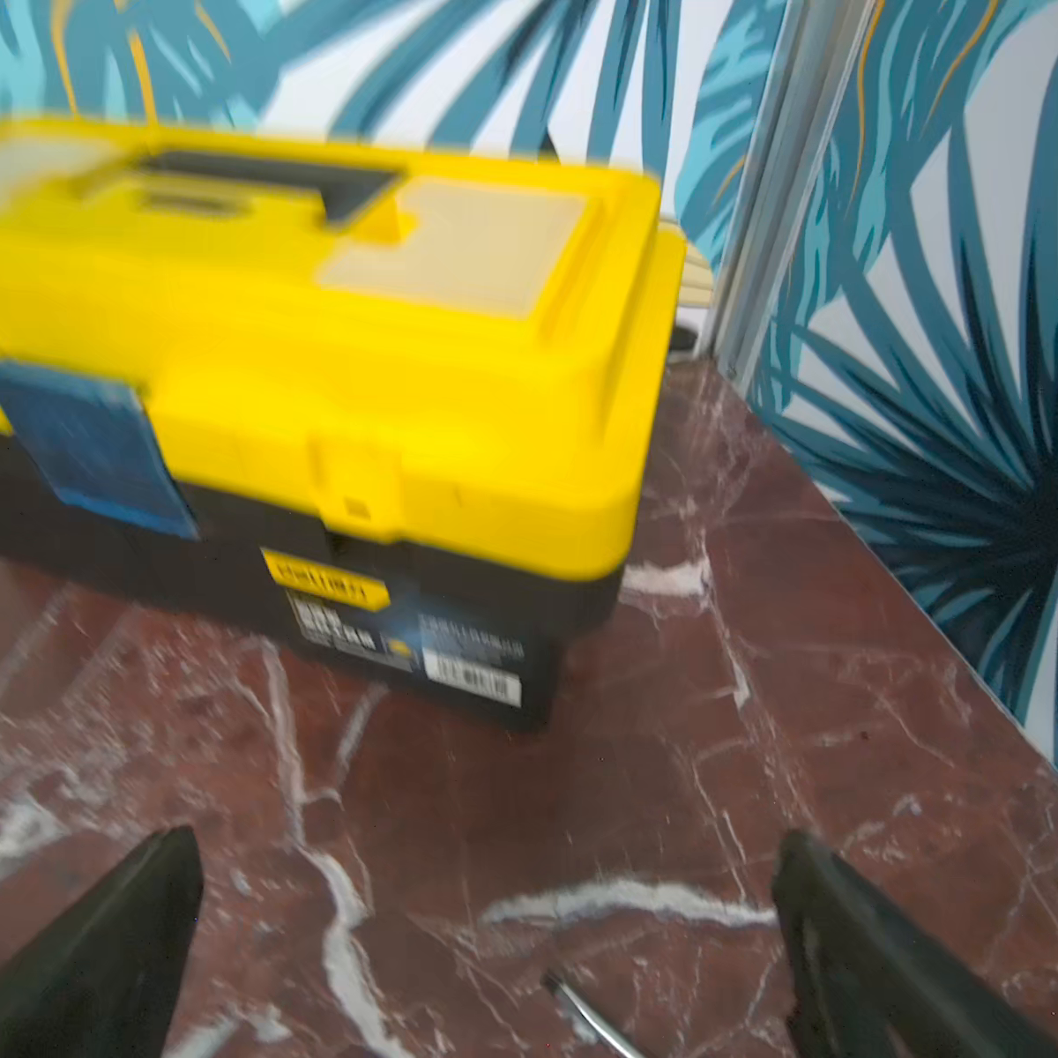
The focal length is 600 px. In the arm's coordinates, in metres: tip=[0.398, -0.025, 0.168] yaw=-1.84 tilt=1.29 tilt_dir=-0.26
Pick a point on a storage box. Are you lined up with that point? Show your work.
Storage box: pixel (270, 383)
Where the gripper would land if lowered vertically: (486, 1043)
Offset right in the image ≈ -0.061 m
Offset up in the image ≈ 0.114 m
Image right, in the arm's axes = (cos(yaw), sin(yaw)) = (cos(-1.84), sin(-1.84)) = (-0.266, -0.964)
Image up, in the arm's axes = (-sin(yaw), cos(yaw)) = (0.964, -0.266)
Move = offset right * image right + offset up * image up = -0.061 * (-0.266, -0.964) + 0.114 * (0.964, -0.266) = (0.126, 0.028) m
New position = tip + move = (0.398, -0.025) + (0.126, 0.028) = (0.524, 0.003) m
Distance to move = sqrt(0.126^2 + 0.028^2) = 0.129 m
Lined up (within 0.02 m)? 0.129 >= 0.02, so no
